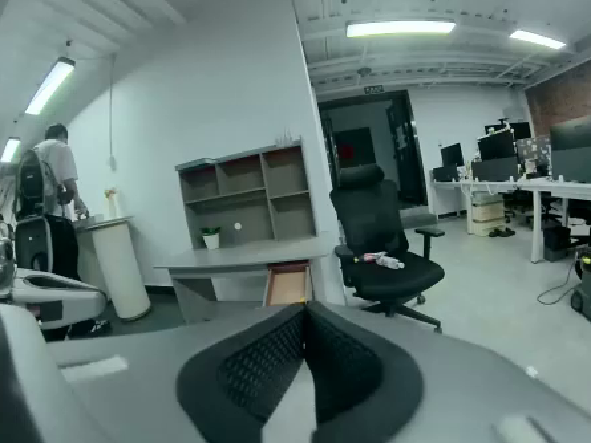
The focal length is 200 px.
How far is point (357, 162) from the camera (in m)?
3.984
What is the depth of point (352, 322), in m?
0.081
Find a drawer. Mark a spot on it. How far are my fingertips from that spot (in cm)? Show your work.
Where the fingertips would meet: pixel (293, 299), depth ≈ 10.7 cm
Drawer: pixel (288, 285), depth ≈ 91.1 cm
Ahead = object depth − fingertip depth = 91.1 − 10.7 = 80.4 cm
Right of the fingertips ≈ -7.6 cm
Down from the fingertips ≈ 33.1 cm
Distance = √(ahead² + right² + down²) = √(80.4² + (-7.6)² + 33.1²) = 87.3 cm
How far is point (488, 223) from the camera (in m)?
2.118
